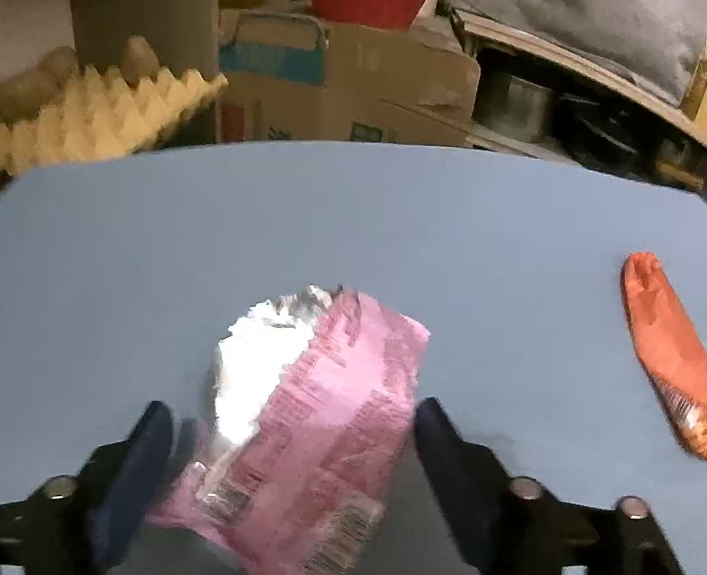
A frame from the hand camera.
depth reading for the spot at pixel (x=363, y=279) (centimeters):
18.5
depth reading for the spot at pixel (x=261, y=84) (centimeters):
53.0
depth reading for the spot at pixel (x=124, y=235) (centimeters):
18.5
depth reading for the spot at pixel (x=60, y=505) (centimeters):
5.4
depth reading for the spot at pixel (x=399, y=72) (centimeters):
48.6
